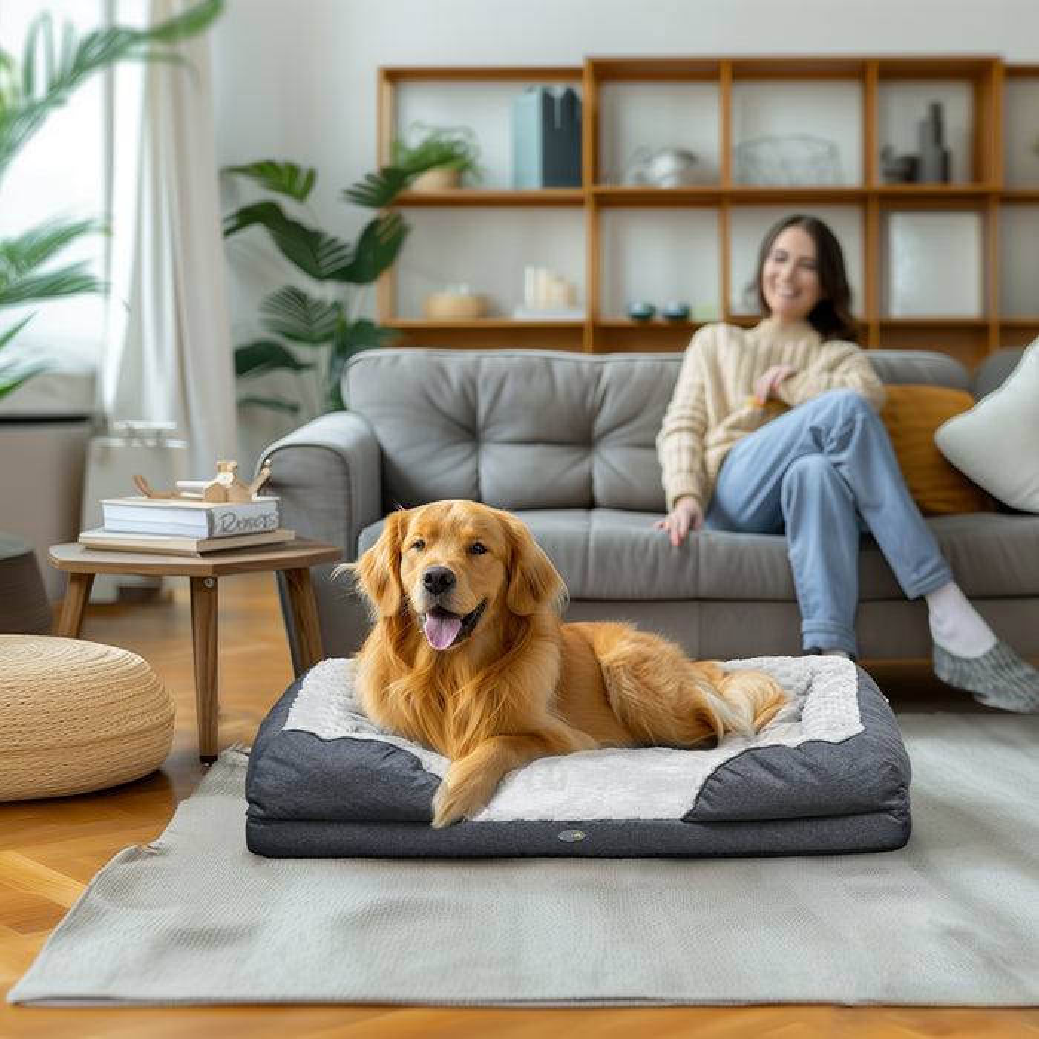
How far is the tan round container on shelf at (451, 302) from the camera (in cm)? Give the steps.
Edges: (423, 303), (486, 301)
Real size ≈ 26.6 cm
Apparent size = sqrt((486 - 423)^2 + (303 - 301)^2) = 63 px
Focal length ≈ 1240 px
Depth = focal length * real size / apparent size = 1240 * 26.6 / 63 = 523.6 cm
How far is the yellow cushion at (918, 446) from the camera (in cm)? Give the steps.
Edges: (936, 386), (936, 515)
Real size ≈ 31.7 cm
Apparent size = 515 - 386 = 129 px
Depth = focal length * real size / apparent size = 1240 * 31.7 / 129 = 304.7 cm
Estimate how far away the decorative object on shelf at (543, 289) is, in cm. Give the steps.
Edges: (512, 313), (582, 313)
Real size ≈ 29.3 cm
Apparent size = 582 - 512 = 70 px
Depth = focal length * real size / apparent size = 1240 * 29.3 / 70 = 519.0 cm
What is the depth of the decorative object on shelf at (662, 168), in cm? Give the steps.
Edges: (628, 168), (699, 168)
Real size ≈ 29.8 cm
Apparent size = 699 - 628 = 71 px
Depth = focal length * real size / apparent size = 1240 * 29.8 / 71 = 520.5 cm
